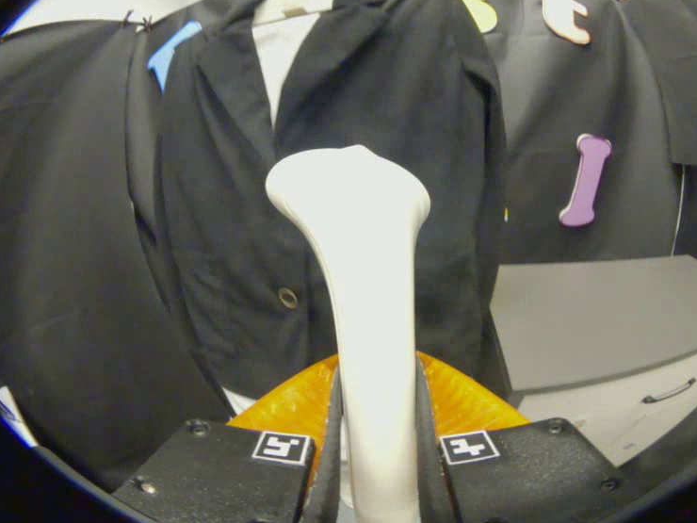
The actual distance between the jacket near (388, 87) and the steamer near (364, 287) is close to 23.9 cm.
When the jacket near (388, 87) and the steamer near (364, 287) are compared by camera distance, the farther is the jacket.
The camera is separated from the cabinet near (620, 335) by 23.5 cm.
